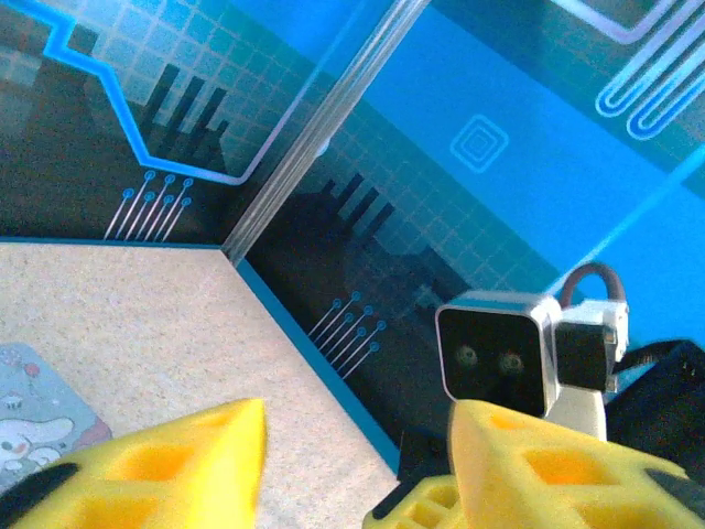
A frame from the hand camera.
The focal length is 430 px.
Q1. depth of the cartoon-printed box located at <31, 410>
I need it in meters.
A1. 0.348

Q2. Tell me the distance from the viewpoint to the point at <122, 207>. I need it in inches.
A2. 26.6

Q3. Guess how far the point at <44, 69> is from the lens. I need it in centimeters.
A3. 47.0

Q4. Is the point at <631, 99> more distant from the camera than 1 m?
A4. No

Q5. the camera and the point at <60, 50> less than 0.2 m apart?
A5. No

